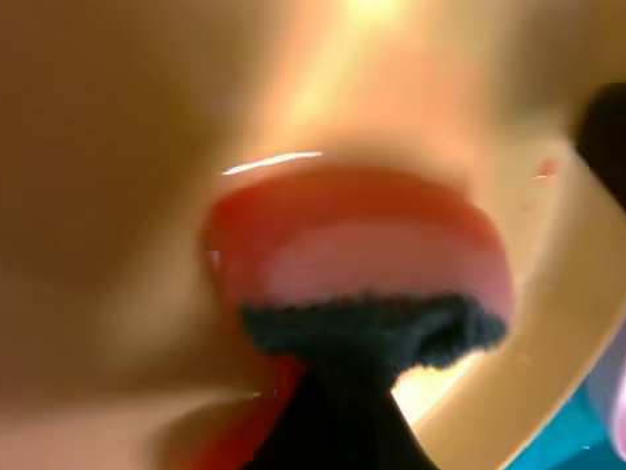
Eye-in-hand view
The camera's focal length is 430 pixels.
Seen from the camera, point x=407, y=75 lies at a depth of 7.0 centimeters.
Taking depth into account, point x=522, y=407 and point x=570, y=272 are 4.1 centimeters apart.
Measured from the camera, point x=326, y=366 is 7.3 centimeters away.
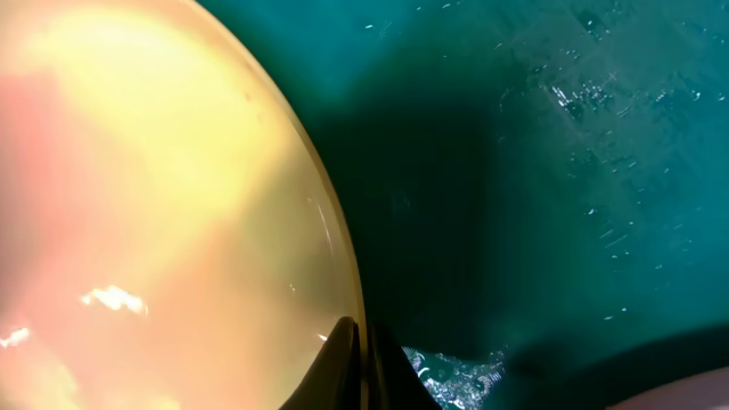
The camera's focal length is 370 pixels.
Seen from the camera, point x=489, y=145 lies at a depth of 8.7 centimeters.
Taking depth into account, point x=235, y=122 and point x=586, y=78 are 8.5 centimeters apart.
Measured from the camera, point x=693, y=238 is 8.0 centimeters away.
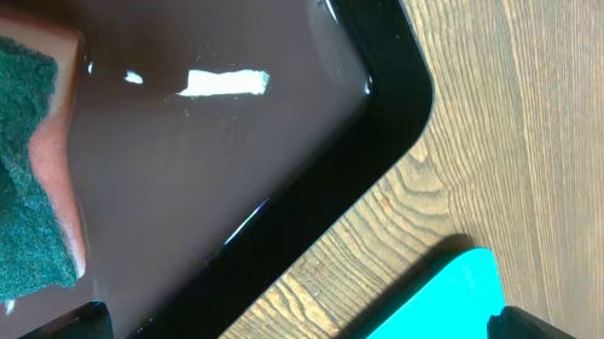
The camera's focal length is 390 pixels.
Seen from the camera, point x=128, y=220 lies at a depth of 17.3 centimeters.
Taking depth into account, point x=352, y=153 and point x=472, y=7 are 11.8 centimeters apart.
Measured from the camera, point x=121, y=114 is 15.4 centimeters away.
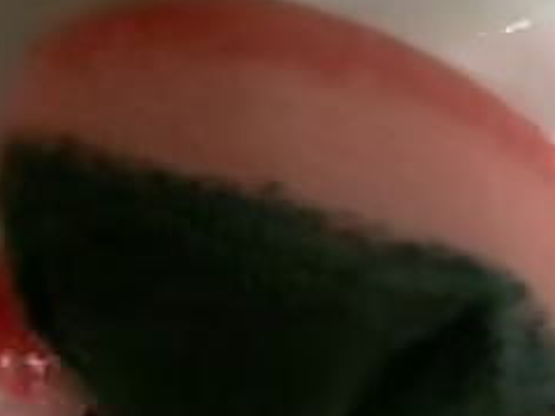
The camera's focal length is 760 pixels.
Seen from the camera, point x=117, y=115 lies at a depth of 6.5 centimeters.
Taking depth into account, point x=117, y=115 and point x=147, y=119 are 0.3 centimeters apart.
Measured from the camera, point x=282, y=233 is 6.6 centimeters away.
